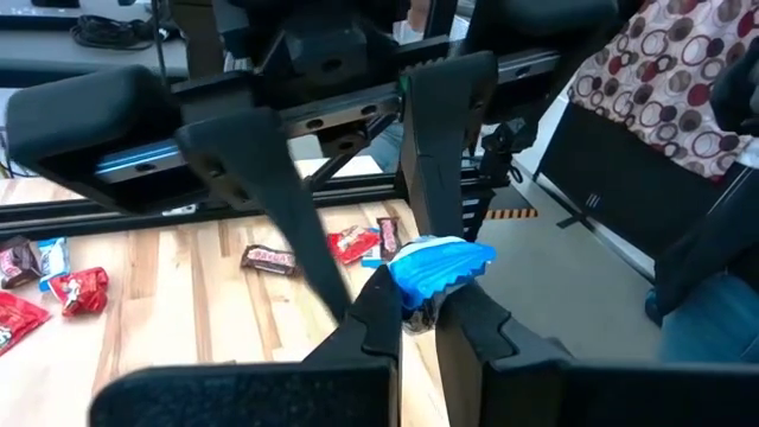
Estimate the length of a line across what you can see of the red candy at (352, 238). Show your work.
Real size ≈ 5.6 cm
Edge pixels: (349, 228), (359, 258)
Apparent size = √((359 − 349)² + (258 − 228)²) = 32 px
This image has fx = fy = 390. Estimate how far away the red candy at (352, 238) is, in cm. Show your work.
Distance = focal length × real size / apparent size = 390 × 5.6 / 32 = 68.2 cm
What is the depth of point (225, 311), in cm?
51.8
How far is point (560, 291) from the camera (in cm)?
191.5
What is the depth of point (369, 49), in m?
0.127
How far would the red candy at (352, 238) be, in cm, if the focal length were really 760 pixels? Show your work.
Distance = focal length × real size / apparent size = 760 × 5.6 / 32 = 133.0 cm
